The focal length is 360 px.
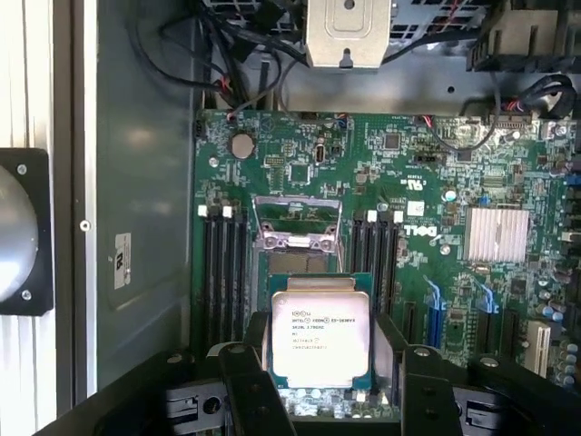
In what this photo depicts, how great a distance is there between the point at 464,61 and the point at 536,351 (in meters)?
0.240

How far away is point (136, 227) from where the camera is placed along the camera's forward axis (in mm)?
213

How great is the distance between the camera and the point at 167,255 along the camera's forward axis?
0.263m

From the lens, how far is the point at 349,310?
0.141 meters

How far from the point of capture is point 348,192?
29.3 cm

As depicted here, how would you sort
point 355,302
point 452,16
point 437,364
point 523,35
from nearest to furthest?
1. point 437,364
2. point 355,302
3. point 523,35
4. point 452,16

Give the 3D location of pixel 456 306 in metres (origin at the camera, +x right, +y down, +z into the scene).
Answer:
(0.138, 0.070, 0.294)

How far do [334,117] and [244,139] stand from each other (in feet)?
0.245

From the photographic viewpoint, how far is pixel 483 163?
0.283 m

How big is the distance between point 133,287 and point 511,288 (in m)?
0.285

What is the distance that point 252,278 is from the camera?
0.304m

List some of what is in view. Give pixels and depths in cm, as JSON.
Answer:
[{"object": "finned silver heatsink", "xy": [497, 233], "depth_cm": 27.9}]

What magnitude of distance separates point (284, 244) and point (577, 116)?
0.814 ft

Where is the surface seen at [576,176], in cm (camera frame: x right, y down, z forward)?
(22.2, -3.5, 27.4)

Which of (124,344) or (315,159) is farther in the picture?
(315,159)

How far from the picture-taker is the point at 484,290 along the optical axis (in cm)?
28.8

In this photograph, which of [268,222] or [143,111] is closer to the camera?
[143,111]

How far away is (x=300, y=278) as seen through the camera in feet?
0.504
